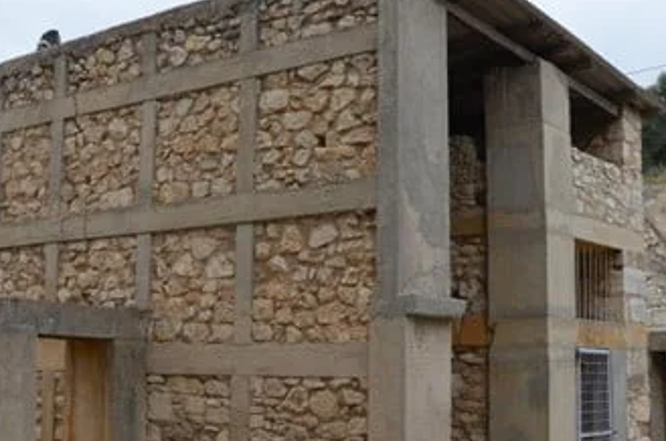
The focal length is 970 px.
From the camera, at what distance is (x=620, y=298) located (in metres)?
11.7

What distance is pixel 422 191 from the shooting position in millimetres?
8286

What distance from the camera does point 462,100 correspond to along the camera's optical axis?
38.4 ft

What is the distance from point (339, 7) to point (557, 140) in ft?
10.1

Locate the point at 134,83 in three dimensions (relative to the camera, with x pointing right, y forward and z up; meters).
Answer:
(-2.03, 9.87, 1.40)

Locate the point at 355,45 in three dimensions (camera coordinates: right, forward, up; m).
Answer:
(0.18, 8.40, 1.50)

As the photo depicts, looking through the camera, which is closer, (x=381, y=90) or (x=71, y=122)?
(x=381, y=90)

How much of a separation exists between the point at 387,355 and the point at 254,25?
3.35 metres

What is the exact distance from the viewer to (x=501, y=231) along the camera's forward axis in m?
10.2

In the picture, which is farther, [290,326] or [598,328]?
[598,328]

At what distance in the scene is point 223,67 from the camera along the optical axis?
9.20 meters

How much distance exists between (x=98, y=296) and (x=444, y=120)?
3.95 m

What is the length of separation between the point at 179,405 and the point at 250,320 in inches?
45.2

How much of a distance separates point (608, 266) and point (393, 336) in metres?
4.86

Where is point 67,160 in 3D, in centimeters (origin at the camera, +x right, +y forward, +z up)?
(-286, 1034, 65)

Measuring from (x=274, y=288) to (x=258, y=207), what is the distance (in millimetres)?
755

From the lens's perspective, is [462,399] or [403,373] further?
[462,399]

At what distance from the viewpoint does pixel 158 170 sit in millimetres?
9558

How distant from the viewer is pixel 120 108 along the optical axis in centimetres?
996

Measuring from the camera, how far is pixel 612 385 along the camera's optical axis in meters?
11.2

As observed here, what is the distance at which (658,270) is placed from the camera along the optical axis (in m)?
25.9
